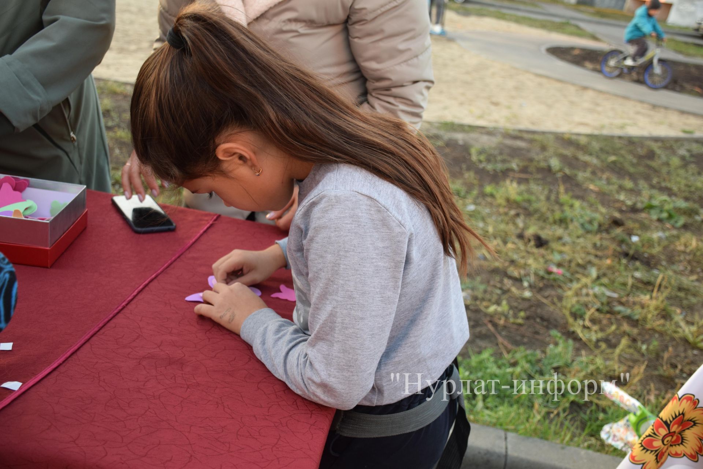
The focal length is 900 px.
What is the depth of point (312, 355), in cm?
116.9
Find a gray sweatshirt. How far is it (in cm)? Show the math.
Location: (361, 295)
Edge pixels: (353, 406), (368, 172)
Apparent size = √((368 - 353)² + (406 - 172)²) = 234 px
Actual size ≈ 30.4 cm
Distance = focal length × actual size / apparent size = 900 × 30.4 / 234 = 116.9 cm
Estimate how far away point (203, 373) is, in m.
1.20
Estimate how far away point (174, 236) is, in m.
1.52
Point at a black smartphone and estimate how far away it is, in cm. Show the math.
Location: (143, 214)
Edge pixels: (112, 199), (175, 228)
Apparent size = √((175 - 112)² + (228 - 199)²) = 69 px
Actual size ≈ 11.8 cm
Distance = focal length × actual size / apparent size = 900 × 11.8 / 69 = 153.9 cm
